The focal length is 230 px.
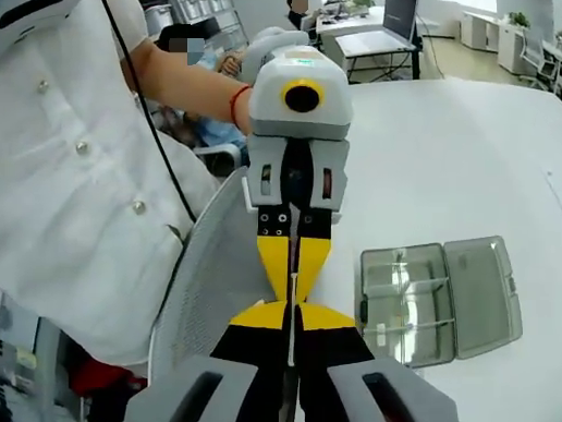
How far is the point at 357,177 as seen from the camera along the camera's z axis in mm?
423

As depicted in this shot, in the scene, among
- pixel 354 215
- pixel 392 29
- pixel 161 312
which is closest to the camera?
pixel 161 312

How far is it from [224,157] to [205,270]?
100.9 centimetres

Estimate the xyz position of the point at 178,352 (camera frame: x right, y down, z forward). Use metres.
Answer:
(-0.111, 0.151, 0.194)

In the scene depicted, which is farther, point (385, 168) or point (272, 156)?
point (385, 168)

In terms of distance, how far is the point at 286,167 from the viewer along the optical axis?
0.183 m

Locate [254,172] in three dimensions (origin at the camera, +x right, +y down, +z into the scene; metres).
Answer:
(-0.020, -0.028, 0.166)

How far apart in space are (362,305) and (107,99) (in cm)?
37.6

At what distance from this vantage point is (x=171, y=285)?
0.223 m

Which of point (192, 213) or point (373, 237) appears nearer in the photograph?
point (192, 213)

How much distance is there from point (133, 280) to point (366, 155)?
0.455 meters

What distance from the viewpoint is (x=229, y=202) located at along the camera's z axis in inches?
11.61

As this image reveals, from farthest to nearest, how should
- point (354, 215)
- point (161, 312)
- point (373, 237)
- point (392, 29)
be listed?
point (392, 29) → point (354, 215) → point (373, 237) → point (161, 312)

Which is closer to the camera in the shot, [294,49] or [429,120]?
[294,49]

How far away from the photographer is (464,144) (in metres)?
0.377

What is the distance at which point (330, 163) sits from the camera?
0.549 feet

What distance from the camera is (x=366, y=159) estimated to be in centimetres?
44.2

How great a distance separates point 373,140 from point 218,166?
0.929 m

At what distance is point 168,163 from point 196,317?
17.8 cm

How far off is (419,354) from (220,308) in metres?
0.263

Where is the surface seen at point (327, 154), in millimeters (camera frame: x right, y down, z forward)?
(35, -43, 169)

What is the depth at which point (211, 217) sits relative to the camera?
0.277m

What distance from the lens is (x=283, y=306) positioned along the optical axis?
10.4cm
